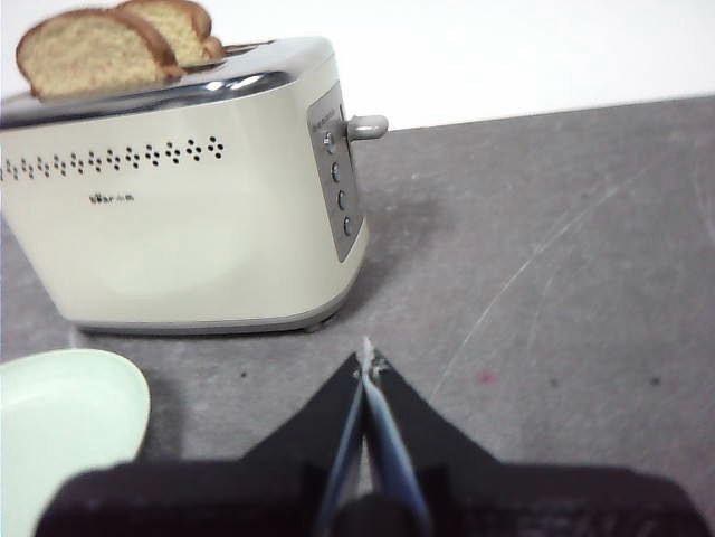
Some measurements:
[request] What forward distance along the approach axis separates the fingertips from the bread, in centimeters? Digits only.
[reply] 21.6
[request] What's the hand-relative offset to the wrong slice, in centimeters?
[reply] left by 13.2, up by 10.3, forward by 27.9
[request] The toaster: how far in front of the fingers, along the direction the hand points, in centimeters? Digits only.
[reply] 18.9
